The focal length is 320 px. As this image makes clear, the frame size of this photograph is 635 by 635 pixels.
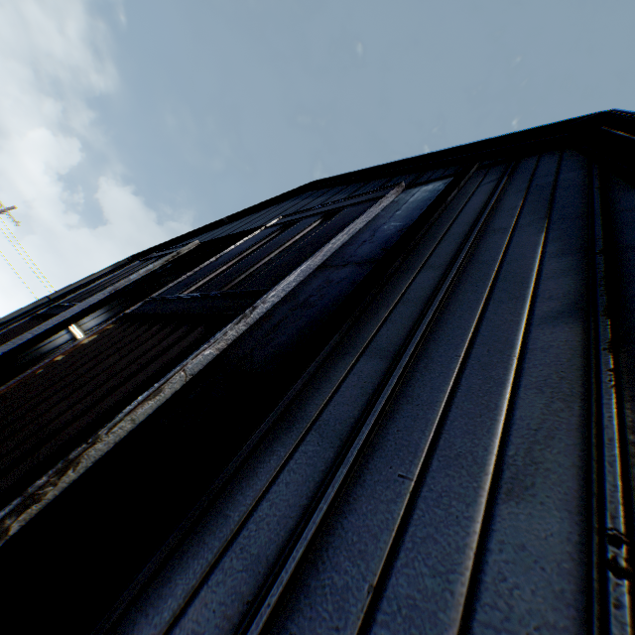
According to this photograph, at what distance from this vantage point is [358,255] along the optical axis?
5.34 metres

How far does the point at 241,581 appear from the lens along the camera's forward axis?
5.59 feet

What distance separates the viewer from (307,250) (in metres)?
6.25

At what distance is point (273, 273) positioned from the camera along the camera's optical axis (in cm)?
579

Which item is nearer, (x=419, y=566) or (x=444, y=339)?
(x=419, y=566)

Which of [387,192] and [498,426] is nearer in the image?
[498,426]

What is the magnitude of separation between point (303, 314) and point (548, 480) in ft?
10.1

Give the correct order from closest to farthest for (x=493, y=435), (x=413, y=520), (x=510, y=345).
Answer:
(x=413, y=520)
(x=493, y=435)
(x=510, y=345)

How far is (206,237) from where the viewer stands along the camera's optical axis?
54.2 ft

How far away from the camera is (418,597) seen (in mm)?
1381

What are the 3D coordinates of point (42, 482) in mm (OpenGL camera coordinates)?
(-2429, -1457, -2801)

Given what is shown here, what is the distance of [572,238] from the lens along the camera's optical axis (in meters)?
3.35

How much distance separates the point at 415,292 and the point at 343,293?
100 cm

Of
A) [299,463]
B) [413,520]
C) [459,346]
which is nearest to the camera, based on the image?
[413,520]

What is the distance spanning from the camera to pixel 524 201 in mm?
4688

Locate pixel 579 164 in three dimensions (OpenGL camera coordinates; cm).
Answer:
(426, 249, -516)

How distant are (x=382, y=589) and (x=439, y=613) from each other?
25cm

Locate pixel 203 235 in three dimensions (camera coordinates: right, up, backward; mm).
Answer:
(-6424, 4629, -17953)

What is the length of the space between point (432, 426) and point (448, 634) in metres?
1.01

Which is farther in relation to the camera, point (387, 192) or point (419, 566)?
point (387, 192)

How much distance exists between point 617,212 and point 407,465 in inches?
147

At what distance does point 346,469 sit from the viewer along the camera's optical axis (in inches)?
80.2

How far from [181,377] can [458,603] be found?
3.32 m
